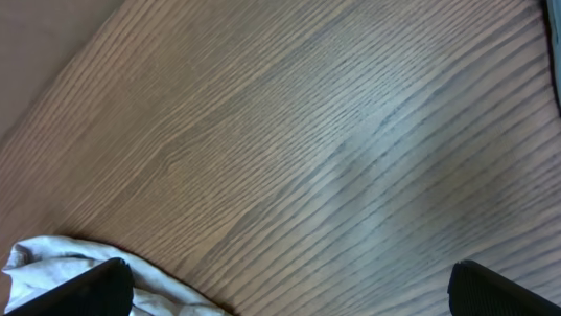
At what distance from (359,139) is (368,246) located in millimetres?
86

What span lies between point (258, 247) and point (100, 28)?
28.3 centimetres

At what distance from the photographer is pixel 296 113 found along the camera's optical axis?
28.8 cm

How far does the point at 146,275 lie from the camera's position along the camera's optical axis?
351mm

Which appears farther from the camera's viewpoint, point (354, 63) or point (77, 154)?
point (77, 154)

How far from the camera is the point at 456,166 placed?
0.803 feet

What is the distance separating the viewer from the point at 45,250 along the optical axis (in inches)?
15.20

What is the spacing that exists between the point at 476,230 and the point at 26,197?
48.2 cm

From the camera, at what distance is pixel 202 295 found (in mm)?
331

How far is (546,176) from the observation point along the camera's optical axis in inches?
8.83

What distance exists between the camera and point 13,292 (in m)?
0.375

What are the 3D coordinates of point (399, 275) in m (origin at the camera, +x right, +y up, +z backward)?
(0.093, -0.092, -0.263)

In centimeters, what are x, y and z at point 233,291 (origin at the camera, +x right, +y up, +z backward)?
(-4.3, -12.4, -31.8)

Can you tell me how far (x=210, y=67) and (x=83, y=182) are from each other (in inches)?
7.91

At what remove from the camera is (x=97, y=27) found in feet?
1.188

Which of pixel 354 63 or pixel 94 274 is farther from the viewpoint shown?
pixel 354 63

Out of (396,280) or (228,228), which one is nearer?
(396,280)

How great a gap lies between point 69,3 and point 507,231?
42.5 centimetres

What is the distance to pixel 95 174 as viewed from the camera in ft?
1.226

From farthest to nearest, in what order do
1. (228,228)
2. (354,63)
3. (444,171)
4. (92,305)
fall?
(228,228), (354,63), (444,171), (92,305)

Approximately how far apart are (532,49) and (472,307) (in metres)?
0.219

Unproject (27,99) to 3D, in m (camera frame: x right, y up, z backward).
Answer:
(-0.293, 0.067, -0.398)

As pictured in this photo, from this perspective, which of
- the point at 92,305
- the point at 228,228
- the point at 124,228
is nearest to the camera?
the point at 92,305
